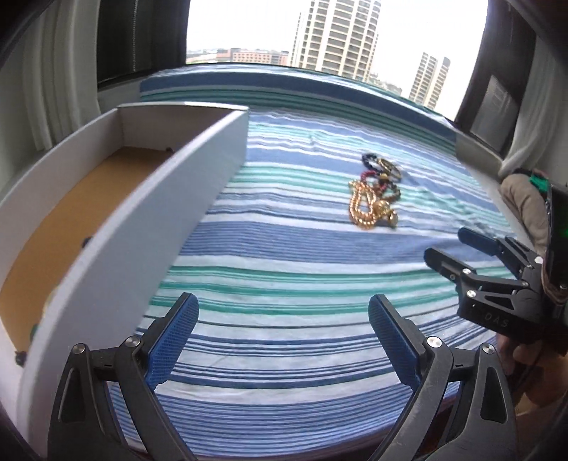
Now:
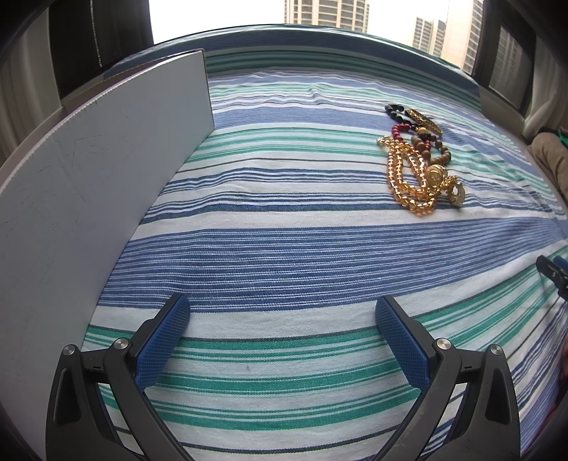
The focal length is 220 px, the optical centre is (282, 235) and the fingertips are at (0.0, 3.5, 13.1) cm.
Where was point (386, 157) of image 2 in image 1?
[351, 194]
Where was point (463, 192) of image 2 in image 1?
[396, 218]
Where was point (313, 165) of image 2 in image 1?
[307, 195]
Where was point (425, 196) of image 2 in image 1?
[370, 218]
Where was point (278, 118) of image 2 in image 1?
[287, 160]
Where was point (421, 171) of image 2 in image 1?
[371, 204]
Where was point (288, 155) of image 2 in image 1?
[293, 188]
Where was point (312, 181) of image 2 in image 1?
[305, 204]
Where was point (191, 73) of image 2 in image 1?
[239, 129]
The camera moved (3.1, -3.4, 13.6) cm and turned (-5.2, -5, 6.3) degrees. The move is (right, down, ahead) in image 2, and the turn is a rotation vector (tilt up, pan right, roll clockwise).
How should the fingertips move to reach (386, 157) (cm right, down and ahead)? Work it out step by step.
Same point in image 1: (351, 194)
Lens distortion: too large to triangulate
Estimated depth ≈ 19.6 cm
Right of the camera ≈ 10.7 cm
Down from the camera ≈ -7.9 cm
Offset = (right, down, depth) − fingertips = (10.7, -7.9, 19.6) − (0.0, 3.5, 13.1) = (10.7, -11.4, 6.5) cm
Between the fingers? no
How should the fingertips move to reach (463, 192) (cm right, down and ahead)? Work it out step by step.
Same point in image 1: (396, 218)
Lens distortion: too large to triangulate
Estimated depth ≈ 14.8 cm
Right of the camera ≈ 16.7 cm
Down from the camera ≈ -3.9 cm
Offset = (right, down, depth) − fingertips = (16.7, -3.9, 14.8) − (0.0, 3.5, 13.1) = (16.7, -7.4, 1.7) cm
Between the fingers? no
